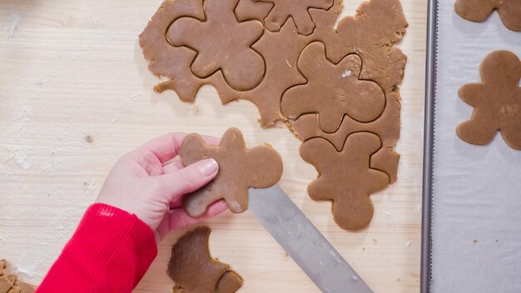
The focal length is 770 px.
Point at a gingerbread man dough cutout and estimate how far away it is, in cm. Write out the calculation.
Location: (333, 91)
Edge pixels: (288, 89), (384, 103)
Size in pixels = √((384 - 288)² + (103 - 89)²) = 97 px
Physical size ≈ 10.0 cm
Distance = focal length × physical size / size in pixels = 770 × 10.0 / 97 = 79.4 cm
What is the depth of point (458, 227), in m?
0.779
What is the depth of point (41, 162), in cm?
79.8
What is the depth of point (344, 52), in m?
0.794
